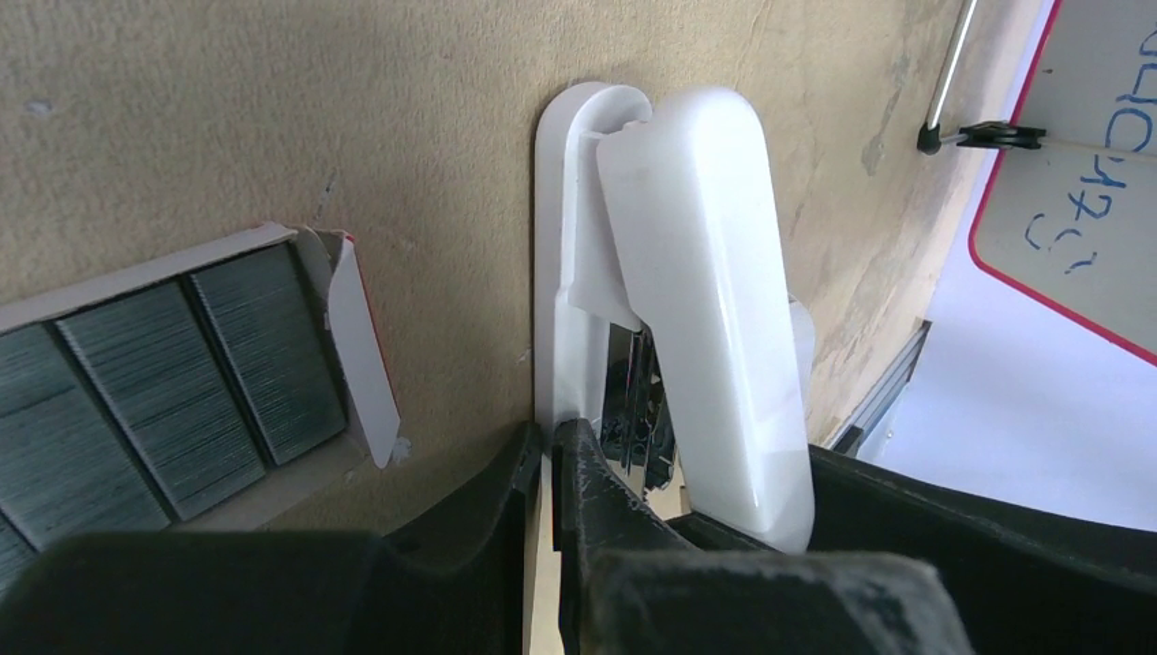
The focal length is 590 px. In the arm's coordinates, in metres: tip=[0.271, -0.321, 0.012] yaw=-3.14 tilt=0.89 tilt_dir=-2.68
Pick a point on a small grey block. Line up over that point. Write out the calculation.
Small grey block: at (251, 287)
Where the gripper would land: (556, 432)
Error right in the image ≈ -0.061 m
Error up in the image ≈ 0.059 m
Image right, in the arm's axes = (cos(yaw), sin(yaw)) = (cos(-3.14), sin(-3.14)) = (-1.000, -0.002)
Image up, in the arm's axes = (-sin(yaw), cos(yaw)) = (0.002, -1.000)
Move = error right × image right + error up × image up = -0.061 × (-1.000, -0.002) + 0.059 × (0.002, -1.000) = (0.061, -0.059) m
New position = tip + move = (0.271, -0.321) + (0.061, -0.059) = (0.332, -0.380) m
Distance to move = √(0.061² + (-0.059)²) = 0.085 m
Lined up before the move (within 0.02 m)? 0.085 ≥ 0.02, so no
